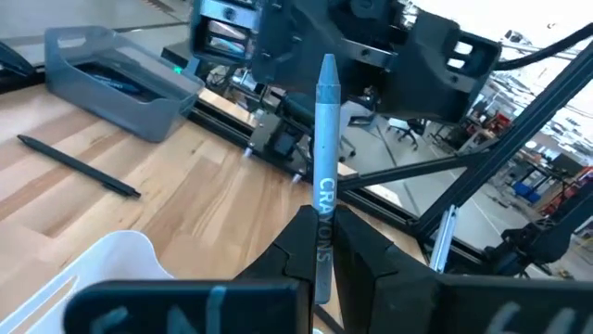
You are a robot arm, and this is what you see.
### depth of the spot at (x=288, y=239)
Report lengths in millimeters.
approximately 78 millimeters

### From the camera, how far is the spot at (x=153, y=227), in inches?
approximately 13.4 inches

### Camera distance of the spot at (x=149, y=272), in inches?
approximately 9.5 inches

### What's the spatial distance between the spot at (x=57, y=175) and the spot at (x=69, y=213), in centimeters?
approximately 5.8 centimeters

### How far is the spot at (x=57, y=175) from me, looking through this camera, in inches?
approximately 12.9 inches

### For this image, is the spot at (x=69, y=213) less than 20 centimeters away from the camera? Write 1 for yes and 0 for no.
0

